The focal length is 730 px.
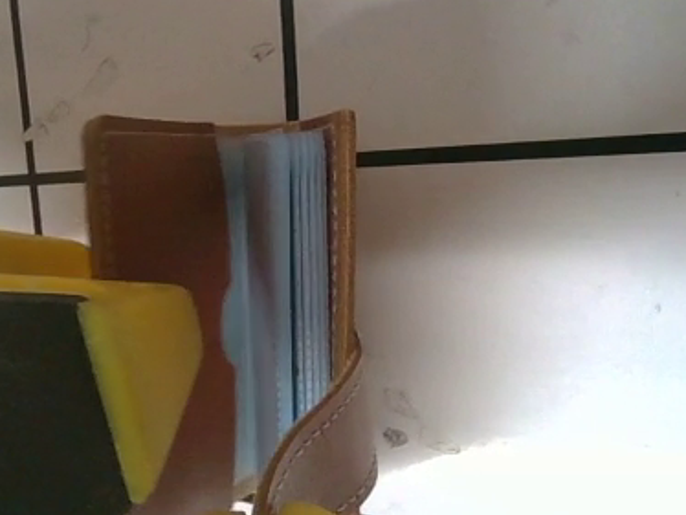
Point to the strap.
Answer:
(321, 455)

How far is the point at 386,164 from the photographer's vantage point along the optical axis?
18.6 centimetres

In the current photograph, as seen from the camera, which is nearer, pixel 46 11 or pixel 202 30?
pixel 202 30

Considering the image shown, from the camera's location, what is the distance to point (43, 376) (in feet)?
0.327

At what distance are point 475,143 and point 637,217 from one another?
3.8 cm

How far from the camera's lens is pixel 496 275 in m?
0.179

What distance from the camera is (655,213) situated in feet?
0.538

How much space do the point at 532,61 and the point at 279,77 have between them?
6.4cm

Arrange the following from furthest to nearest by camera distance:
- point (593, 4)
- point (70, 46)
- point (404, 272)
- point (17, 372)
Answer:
point (70, 46), point (404, 272), point (593, 4), point (17, 372)

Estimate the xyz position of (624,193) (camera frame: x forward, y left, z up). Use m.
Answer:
(0.166, -0.060, 0.014)

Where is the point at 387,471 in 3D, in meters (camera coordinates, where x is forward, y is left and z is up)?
(0.198, -0.012, -0.058)

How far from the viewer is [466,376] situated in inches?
7.30

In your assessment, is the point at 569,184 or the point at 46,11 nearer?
the point at 569,184

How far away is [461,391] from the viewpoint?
7.34 inches

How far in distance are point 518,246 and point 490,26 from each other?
0.050 meters

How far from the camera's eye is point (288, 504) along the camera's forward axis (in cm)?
9.1

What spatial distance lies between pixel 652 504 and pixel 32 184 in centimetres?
20.3

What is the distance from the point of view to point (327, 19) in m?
0.187
